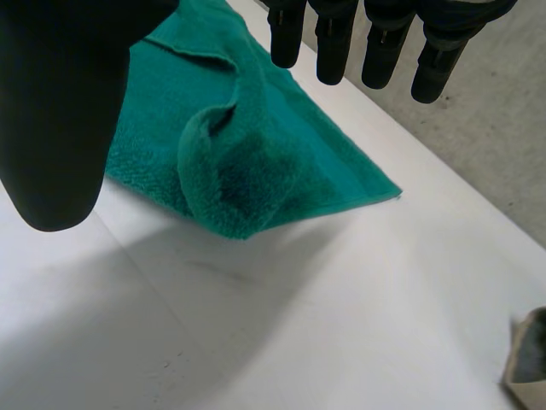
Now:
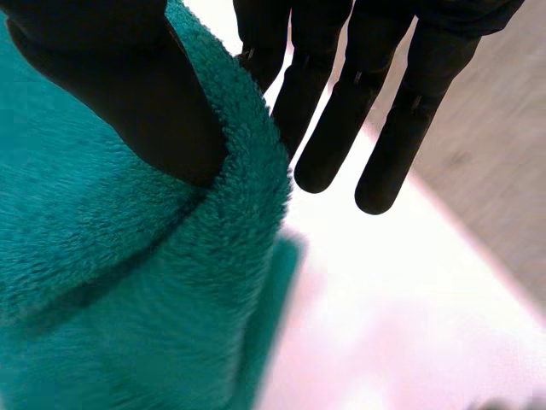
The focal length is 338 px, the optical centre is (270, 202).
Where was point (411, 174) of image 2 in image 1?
[398, 122]
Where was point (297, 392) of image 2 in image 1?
[361, 314]
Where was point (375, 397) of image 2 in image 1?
[433, 315]
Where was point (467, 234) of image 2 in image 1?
[460, 174]
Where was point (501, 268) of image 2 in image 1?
[494, 203]
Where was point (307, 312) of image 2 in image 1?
[348, 237]
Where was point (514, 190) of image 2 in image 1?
[503, 123]
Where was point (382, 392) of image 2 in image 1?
[437, 310]
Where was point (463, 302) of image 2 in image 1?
[476, 230]
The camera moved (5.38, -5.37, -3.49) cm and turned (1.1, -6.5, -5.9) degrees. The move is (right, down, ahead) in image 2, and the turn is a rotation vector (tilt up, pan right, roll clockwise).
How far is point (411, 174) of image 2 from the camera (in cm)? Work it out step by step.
Same point in image 1: (398, 122)
Lens distortion: small
Without the rotation = (398, 122) rotated by (-1.1, 6.5, 5.9) degrees = (451, 141)
Disparity in x = 451 - 411 = 40 px
Pixels from centre = 451 - 270 = 181 px
Depth = (focal length * move right - pixels from centre * move ahead) / disparity = (338 * 5.38 - 181 * (-3.49)) / 40 = (1818.44 - (-631.69)) / 40 = 2450.13 / 40 = 61.3 cm
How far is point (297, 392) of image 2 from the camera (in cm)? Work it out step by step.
Same point in image 1: (361, 314)
Lens distortion: small
Without the rotation = (361, 314) rotated by (-1.1, 6.5, 5.9) degrees = (391, 337)
Disparity in x = 391 - 297 = 94 px
Pixels from centre = 391 - 270 = 121 px
Depth = (focal length * move right - pixels from centre * move ahead) / disparity = (338 * 5.38 - 121 * (-3.49)) / 94 = (1818.44 - (-422.29)) / 94 = 2240.73 / 94 = 23.8 cm
